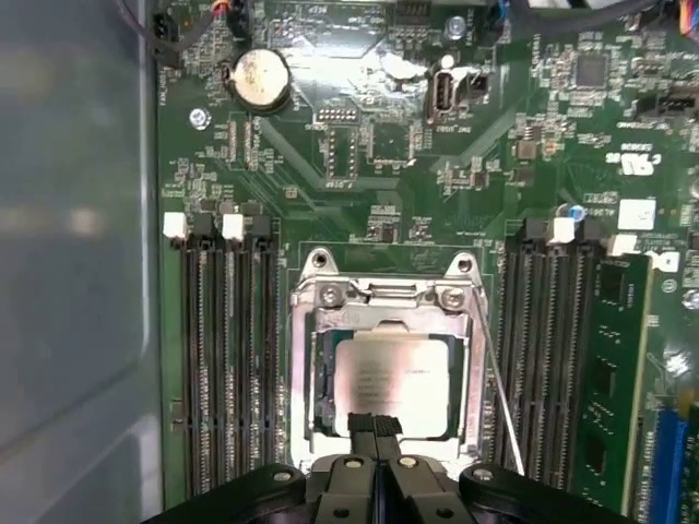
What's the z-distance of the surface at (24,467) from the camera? 4.1 in
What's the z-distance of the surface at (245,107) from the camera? 6.4 in
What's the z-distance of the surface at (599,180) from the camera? 6.5 in
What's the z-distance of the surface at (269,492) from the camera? 3.8 in
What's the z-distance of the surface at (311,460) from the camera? 6.7 in
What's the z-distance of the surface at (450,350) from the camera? 6.7 in
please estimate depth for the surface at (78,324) 4.8 in
